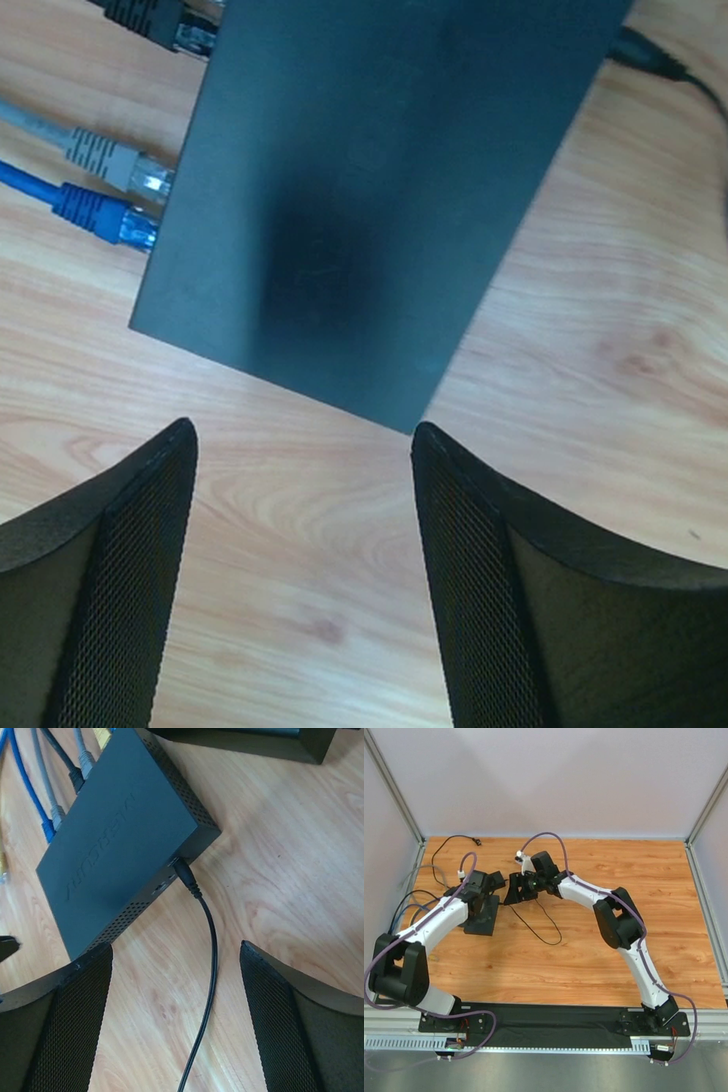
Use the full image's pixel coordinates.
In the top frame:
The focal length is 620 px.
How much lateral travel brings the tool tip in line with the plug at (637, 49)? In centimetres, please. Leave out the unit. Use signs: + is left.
-9.1
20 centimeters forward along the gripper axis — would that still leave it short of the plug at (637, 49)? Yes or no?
no
